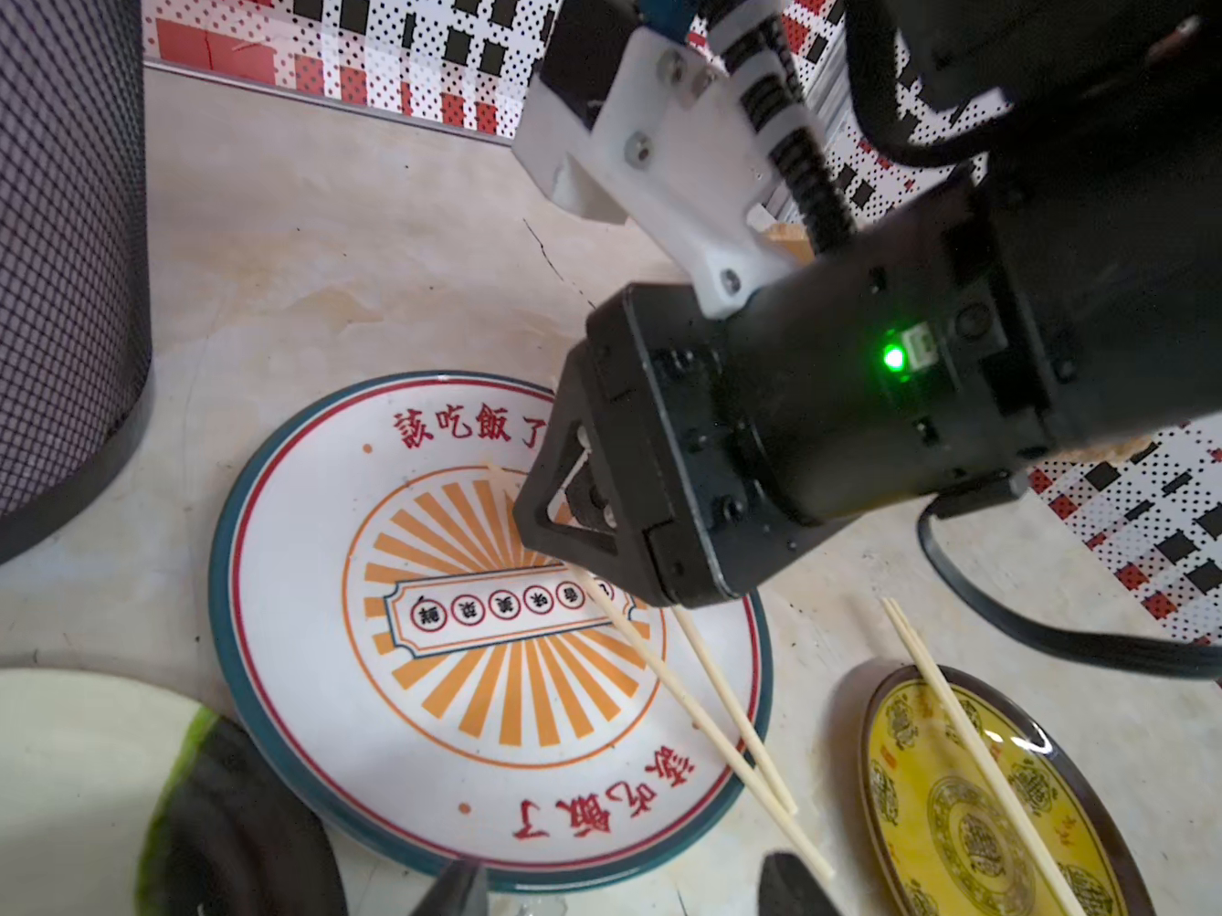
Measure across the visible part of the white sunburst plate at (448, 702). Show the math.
Actual span ~ 17.7 cm
Edges: (321, 401), (557, 889)
Apparent span = sqrt((557 - 321)**2 + (889 - 401)**2) = 542 px
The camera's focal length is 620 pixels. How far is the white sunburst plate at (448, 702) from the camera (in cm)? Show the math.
Distance = focal length * actual span / apparent span = 620 * 17.7 / 542 = 20.2 cm
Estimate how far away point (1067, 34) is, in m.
0.08
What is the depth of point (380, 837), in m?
0.15
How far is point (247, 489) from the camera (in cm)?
19.5
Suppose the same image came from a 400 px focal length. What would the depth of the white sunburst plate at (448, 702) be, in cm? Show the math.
Distance = focal length * actual span / apparent span = 400 * 17.7 / 542 = 13.1 cm
